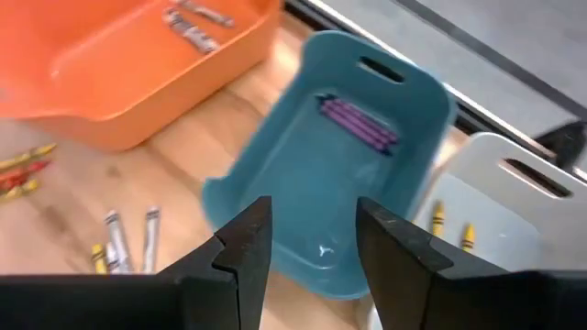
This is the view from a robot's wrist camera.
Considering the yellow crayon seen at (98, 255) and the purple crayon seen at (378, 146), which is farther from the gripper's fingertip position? the yellow crayon
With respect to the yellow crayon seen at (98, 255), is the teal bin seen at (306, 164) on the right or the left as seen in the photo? right
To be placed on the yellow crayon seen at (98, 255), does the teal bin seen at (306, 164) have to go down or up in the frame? down
